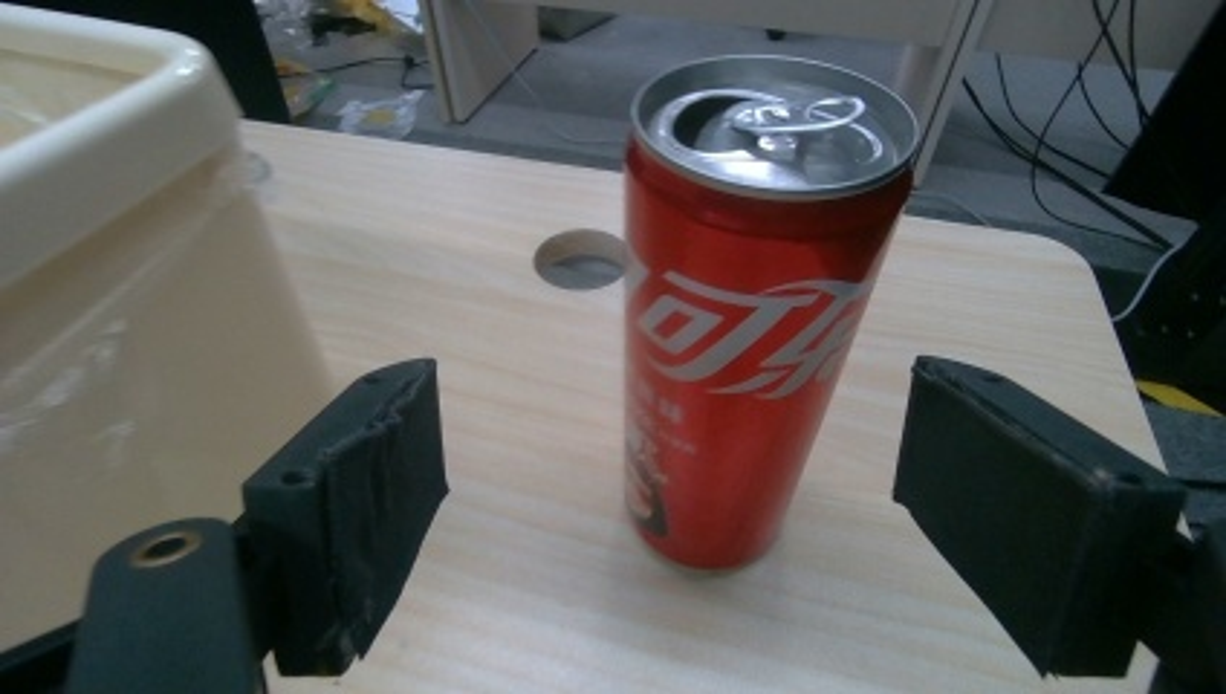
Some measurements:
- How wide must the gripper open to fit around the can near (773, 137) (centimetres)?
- 4.9 centimetres.
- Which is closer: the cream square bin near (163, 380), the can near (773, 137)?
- The can.
